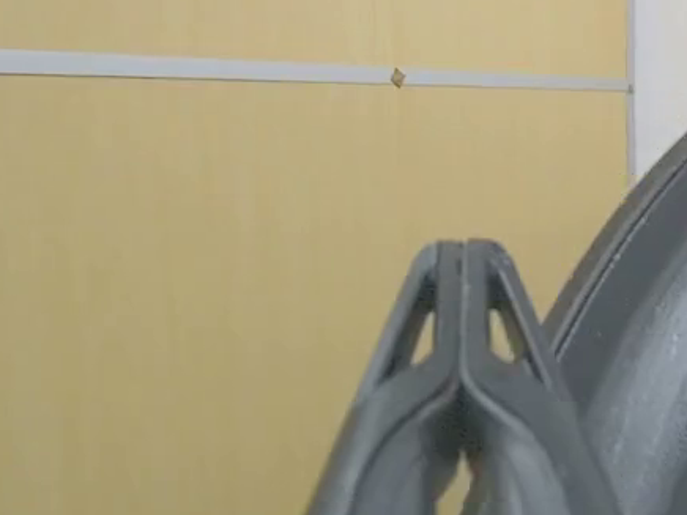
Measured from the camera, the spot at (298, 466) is 83 cm away.
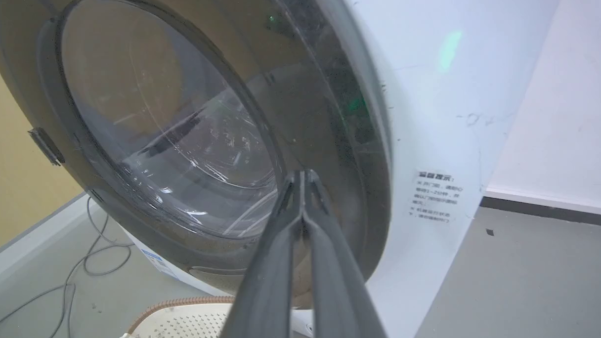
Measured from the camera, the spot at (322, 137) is 15 cm away.
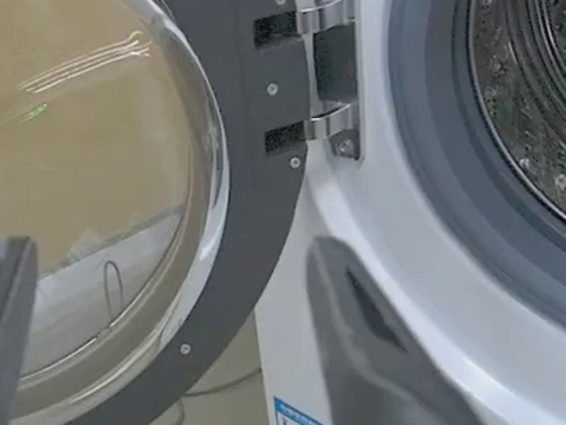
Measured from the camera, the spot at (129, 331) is 40 cm away.
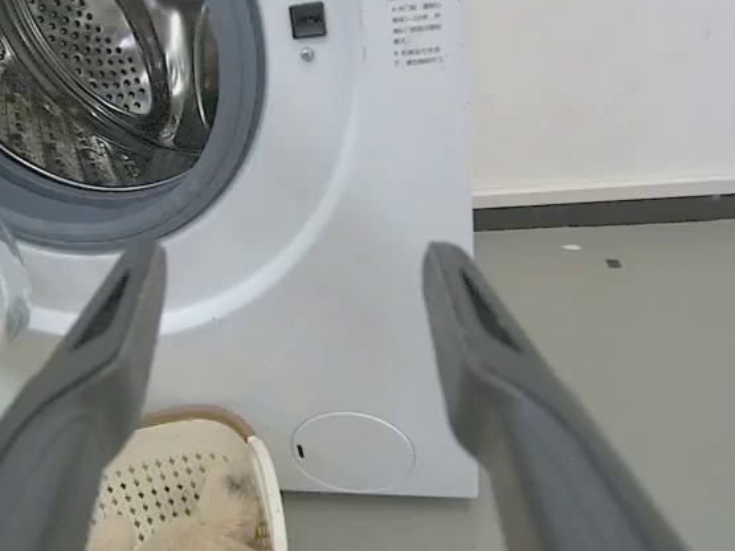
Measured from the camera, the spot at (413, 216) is 47 cm away.
